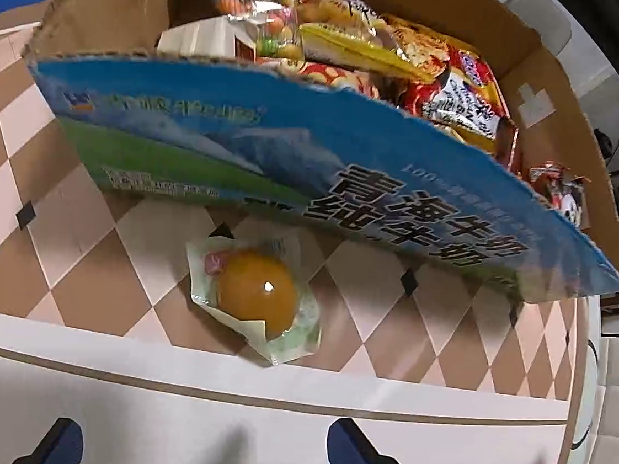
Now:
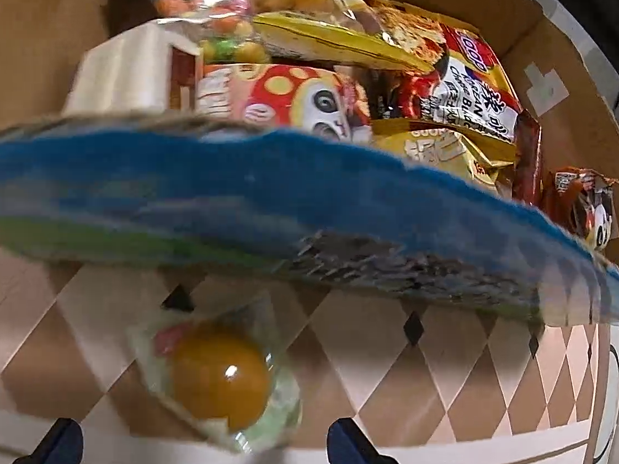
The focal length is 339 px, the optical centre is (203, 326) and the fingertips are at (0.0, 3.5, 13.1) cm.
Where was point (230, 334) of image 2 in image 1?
[267, 258]
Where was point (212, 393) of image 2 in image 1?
[252, 301]
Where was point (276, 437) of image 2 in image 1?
[298, 353]
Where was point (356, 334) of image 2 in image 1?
[363, 277]
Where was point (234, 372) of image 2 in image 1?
[270, 288]
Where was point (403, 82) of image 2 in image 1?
[409, 89]
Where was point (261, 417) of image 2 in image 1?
[288, 332]
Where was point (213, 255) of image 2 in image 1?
[259, 190]
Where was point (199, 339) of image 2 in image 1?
[243, 258]
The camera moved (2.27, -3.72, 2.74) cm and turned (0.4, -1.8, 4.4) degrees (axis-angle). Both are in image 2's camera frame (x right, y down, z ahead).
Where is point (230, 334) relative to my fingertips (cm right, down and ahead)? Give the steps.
Same point in image 1: (267, 258)
Lens distortion: small
Without the rotation = (267, 258) rotated by (-0.4, 1.8, -4.4) degrees = (273, 255)
Shift in y = 255 − 334 = -79 px
Pixels from centre = 255 − 326 = -71 px
Depth = (focal length × move down − pixels from centre × move ahead) ÷ shift = (339 × (-3.72) − (-71) × 2.74) ÷ (-79) = (-1261.08 − (-194.54)) ÷ (-79) = -1066.54 ÷ (-79) = 13.5 cm
Right of the camera = (x − centre x) × depth ÷ focal length = (230 − 203) × 13.5 ÷ 339 = 1.1 cm
Down from the camera = (y − centre y) × depth ÷ focal length = (334 − 326) × 13.5 ÷ 339 = 0.3 cm
Offset = (right, down, depth) − fingertips = (1.1, 0.3, 13.5) − (0.0, 3.5, 13.1) = (1.1, -3.2, 0.4) cm
Between the fingers? no
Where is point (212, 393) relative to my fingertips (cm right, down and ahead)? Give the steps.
Same point in image 1: (252, 301)
Lens distortion: small
Without the rotation = (252, 301) rotated by (-0.4, 1.8, -4.4) degrees = (261, 299)
Shift in y = 299 − 393 = -94 px
Pixels from centre = 299 − 326 = -27 px
Depth = (focal length × move down − pixels from centre × move ahead) ÷ shift = (339 × (-3.72) − (-27) × 2.74) ÷ (-94) = (-1261.08 − (-73.98)) ÷ (-94) = -1187.1 ÷ (-94) = 12.6 cm
Right of the camera = (x − centre x) × depth ÷ focal length = (212 − 203) × 12.6 ÷ 339 = 0.3 cm
Down from the camera = (y − centre y) × depth ÷ focal length = (393 − 326) × 12.6 ÷ 339 = 2.5 cm
Offset = (right, down, depth) − fingertips = (0.3, 2.5, 12.6) − (0.0, 3.5, 13.1) = (0.3, -1.0, -0.5) cm
Between the fingers? yes
